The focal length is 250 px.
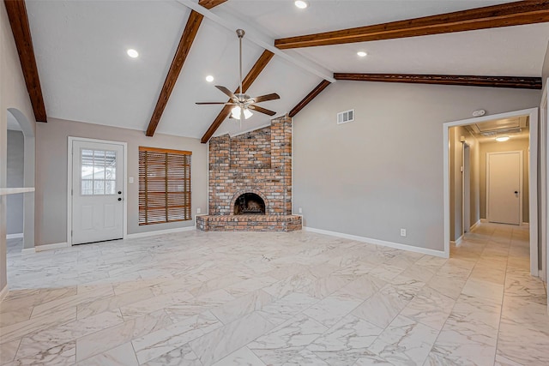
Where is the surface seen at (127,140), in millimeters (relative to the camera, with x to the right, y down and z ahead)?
(-3079, -898, 5297)

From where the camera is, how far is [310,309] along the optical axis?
2.36 metres

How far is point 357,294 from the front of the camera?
265 cm

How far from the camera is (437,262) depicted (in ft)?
12.0

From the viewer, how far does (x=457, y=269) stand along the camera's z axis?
11.1 ft

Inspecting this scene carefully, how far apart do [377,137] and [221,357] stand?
4.23m

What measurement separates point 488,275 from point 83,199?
658 centimetres

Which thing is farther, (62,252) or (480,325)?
(62,252)

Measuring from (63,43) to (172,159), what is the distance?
2.94m

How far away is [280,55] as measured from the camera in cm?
417

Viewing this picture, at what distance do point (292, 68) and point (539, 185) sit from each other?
13.2ft

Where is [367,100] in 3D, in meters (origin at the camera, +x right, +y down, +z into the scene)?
(1.76, -1.56, 4.80)

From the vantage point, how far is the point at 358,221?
197 inches

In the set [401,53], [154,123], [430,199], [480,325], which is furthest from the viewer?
[154,123]

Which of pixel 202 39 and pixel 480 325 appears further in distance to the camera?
pixel 202 39

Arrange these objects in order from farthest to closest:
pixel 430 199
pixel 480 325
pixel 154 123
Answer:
pixel 154 123 > pixel 430 199 > pixel 480 325

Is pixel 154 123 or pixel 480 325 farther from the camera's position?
pixel 154 123

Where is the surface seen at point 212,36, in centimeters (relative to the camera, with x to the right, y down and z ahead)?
(-93, -219, 378)

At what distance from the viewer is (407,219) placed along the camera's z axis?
430cm

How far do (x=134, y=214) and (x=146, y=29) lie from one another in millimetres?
3616

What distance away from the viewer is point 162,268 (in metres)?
3.45

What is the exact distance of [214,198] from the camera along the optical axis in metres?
6.54

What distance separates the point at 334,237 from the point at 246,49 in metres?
3.88
